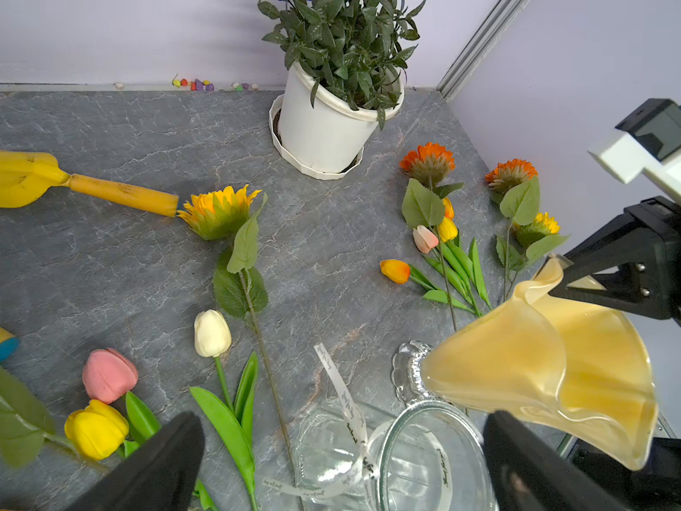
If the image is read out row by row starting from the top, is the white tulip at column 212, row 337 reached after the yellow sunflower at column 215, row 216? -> yes
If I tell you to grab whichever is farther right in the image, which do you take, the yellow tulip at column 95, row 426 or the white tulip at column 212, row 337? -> the white tulip
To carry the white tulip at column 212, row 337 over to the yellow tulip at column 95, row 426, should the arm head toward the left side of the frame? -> yes
